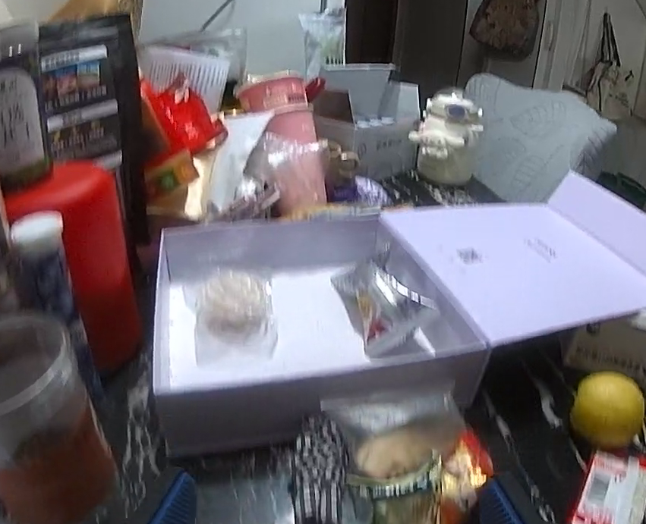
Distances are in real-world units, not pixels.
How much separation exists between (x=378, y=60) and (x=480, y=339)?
394.6 cm

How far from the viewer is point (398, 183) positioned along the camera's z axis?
30.22 inches

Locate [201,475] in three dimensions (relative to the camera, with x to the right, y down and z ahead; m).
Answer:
(-0.078, 0.131, 0.262)

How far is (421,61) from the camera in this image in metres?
3.45

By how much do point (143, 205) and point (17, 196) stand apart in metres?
0.18

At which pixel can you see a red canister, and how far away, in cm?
(74, 262), 28.2 cm

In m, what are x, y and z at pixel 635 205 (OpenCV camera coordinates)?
(1.471, -0.339, 1.856)

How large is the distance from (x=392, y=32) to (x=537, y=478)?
4043 mm

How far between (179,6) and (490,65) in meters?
2.04

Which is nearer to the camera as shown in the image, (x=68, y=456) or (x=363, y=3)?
(x=68, y=456)

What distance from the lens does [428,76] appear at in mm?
3417

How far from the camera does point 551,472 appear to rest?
0.892 ft

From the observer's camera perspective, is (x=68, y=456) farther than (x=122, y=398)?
No

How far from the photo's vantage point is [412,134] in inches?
29.72

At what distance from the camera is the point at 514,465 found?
28.0 centimetres

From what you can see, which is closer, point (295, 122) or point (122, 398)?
point (122, 398)

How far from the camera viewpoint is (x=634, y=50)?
178.6 cm

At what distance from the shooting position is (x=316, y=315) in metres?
0.42
